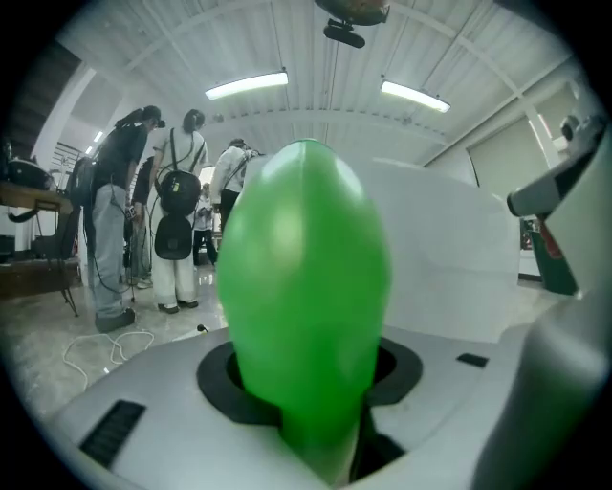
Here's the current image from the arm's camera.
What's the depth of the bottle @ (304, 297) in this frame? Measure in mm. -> 39mm.
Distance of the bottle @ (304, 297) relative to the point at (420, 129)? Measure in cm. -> 378.6cm.
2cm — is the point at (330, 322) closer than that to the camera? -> No.
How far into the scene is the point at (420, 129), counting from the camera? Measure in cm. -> 197.1cm.
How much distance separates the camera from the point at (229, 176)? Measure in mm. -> 1043mm.
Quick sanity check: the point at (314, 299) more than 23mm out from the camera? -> Yes.
